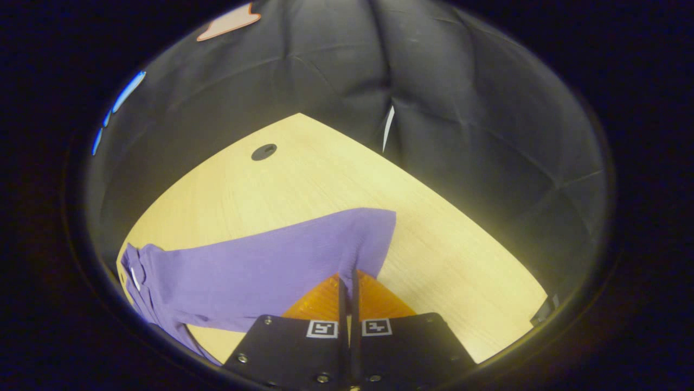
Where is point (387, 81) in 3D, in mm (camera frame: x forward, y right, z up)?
(429, 130, 436)

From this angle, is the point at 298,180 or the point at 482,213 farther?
the point at 482,213

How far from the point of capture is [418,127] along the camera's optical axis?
1.472 ft

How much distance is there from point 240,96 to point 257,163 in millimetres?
259

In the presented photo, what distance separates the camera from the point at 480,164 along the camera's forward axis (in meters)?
0.371

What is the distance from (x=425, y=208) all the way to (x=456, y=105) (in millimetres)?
350

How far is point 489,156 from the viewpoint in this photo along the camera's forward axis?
33.3 cm

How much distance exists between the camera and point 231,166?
0.313 meters

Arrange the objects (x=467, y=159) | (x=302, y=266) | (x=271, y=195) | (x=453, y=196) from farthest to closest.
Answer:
(x=453, y=196)
(x=467, y=159)
(x=271, y=195)
(x=302, y=266)

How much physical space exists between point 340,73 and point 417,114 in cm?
27.0

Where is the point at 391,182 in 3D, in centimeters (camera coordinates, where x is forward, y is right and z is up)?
(22.6, 5.9, 2.7)

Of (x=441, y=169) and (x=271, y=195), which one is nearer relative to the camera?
(x=271, y=195)

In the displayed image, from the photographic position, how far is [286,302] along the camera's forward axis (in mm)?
130

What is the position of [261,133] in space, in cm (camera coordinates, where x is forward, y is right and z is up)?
(39.9, -23.6, 20.5)

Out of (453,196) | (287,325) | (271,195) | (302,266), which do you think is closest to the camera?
(287,325)

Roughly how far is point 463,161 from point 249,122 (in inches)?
24.71

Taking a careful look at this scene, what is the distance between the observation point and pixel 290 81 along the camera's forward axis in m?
0.365

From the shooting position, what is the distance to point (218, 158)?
358 mm

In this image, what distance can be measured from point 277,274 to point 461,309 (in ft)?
0.631

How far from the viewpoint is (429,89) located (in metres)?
0.328

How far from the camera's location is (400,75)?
0.357 m

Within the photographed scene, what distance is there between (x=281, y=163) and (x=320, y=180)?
10.0cm
